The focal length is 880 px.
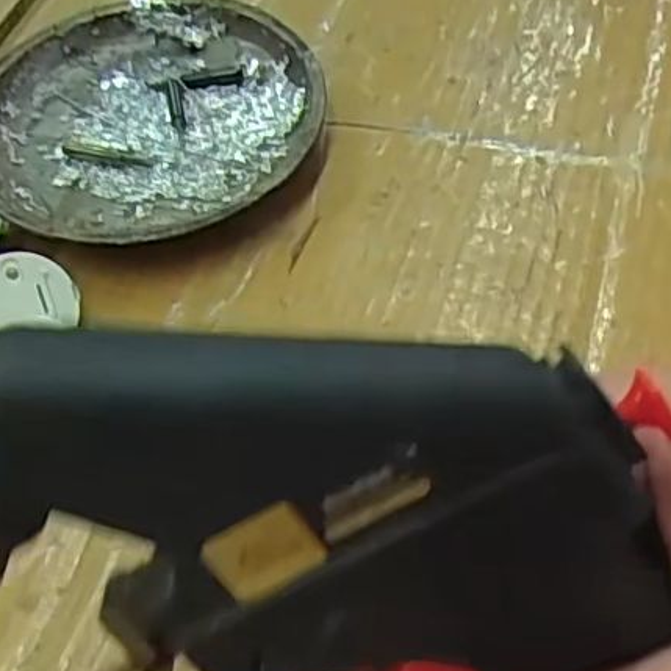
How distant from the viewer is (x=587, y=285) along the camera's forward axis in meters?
0.306

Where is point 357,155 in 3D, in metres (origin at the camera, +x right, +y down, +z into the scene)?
(0.009, -0.072, 0.358)

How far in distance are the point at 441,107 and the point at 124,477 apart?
0.876 ft

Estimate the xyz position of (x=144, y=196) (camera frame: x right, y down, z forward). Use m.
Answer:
(-0.076, -0.055, 0.350)

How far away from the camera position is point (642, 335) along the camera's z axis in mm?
291

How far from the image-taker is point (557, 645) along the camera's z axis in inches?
6.11

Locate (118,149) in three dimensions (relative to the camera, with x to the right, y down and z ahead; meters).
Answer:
(-0.090, -0.077, 0.364)

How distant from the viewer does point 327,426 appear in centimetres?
13.7

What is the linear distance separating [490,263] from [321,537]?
0.190 meters

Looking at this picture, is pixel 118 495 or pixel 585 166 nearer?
pixel 118 495

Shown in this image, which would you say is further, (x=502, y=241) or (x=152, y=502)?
(x=502, y=241)

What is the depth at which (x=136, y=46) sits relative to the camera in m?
0.405

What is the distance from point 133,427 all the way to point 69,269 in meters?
0.194

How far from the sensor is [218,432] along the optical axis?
0.449 ft

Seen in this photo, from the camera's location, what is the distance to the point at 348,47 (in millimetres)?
398

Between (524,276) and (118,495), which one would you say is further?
(524,276)

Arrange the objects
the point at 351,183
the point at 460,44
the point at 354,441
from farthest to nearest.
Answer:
1. the point at 460,44
2. the point at 351,183
3. the point at 354,441

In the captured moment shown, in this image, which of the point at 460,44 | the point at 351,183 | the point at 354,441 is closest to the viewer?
the point at 354,441

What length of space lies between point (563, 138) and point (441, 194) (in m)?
0.055

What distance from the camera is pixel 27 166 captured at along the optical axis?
1.203 ft

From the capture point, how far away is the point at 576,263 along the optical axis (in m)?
0.310

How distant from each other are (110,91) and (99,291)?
122 mm

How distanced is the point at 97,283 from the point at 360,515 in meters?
0.204
